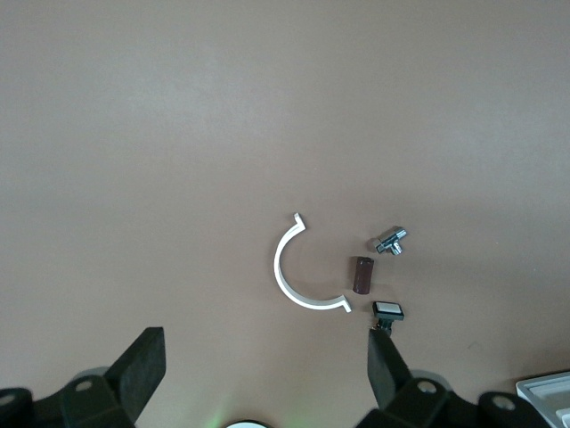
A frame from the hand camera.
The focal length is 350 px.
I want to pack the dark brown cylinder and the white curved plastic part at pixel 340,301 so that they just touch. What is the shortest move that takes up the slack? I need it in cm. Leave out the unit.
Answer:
2.0
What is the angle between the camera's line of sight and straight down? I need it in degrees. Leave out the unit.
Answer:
12
